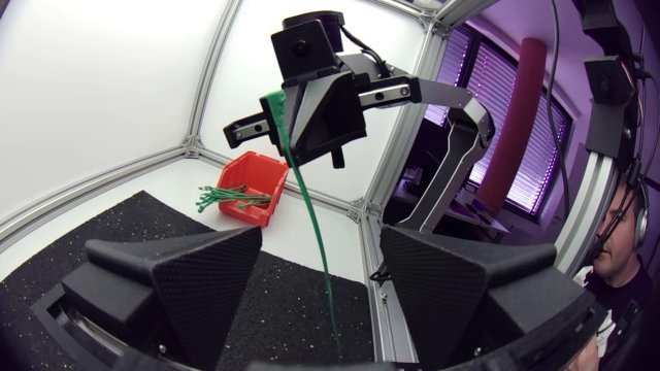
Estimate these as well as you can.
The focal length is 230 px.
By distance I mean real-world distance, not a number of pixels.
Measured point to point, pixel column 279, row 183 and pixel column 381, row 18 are 0.642 metres apart.
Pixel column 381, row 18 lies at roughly 0.665 metres from the camera.
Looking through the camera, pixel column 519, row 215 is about 2.362 metres away.
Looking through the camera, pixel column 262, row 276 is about 0.395 metres away.
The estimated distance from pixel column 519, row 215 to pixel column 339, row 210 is 3.190 metres.
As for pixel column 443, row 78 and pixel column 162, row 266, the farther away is pixel column 443, row 78.
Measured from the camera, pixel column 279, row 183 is 0.565 metres away.
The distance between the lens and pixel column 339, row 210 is 0.811 metres.
